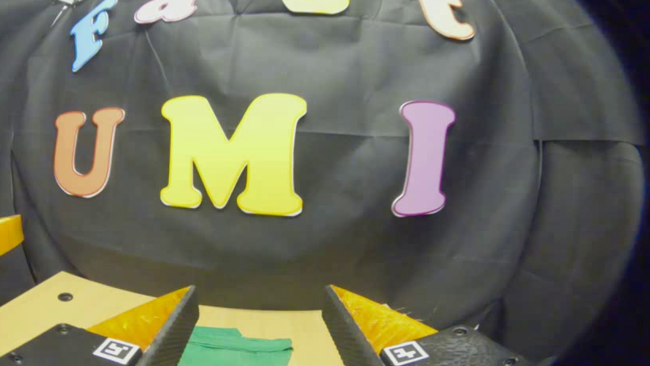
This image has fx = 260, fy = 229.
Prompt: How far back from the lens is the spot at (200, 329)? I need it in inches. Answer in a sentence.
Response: Looking through the camera, the spot at (200, 329) is about 18.9 inches away.

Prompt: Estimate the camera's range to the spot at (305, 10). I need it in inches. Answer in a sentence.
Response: The photo places the spot at (305, 10) at a depth of 22.4 inches.

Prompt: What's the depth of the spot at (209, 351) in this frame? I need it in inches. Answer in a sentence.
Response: Along the camera's viewing axis, the spot at (209, 351) is 16.0 inches out.

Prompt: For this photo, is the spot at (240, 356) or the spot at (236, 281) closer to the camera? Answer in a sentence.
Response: Out of the spot at (240, 356) and the spot at (236, 281), closest to the camera is the spot at (240, 356).

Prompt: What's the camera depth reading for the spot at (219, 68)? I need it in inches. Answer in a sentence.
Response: From the viewpoint of this photo, the spot at (219, 68) is 21.1 inches away.

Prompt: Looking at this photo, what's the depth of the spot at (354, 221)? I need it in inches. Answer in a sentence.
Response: The distance between the camera and the spot at (354, 221) comes out to 22.9 inches.

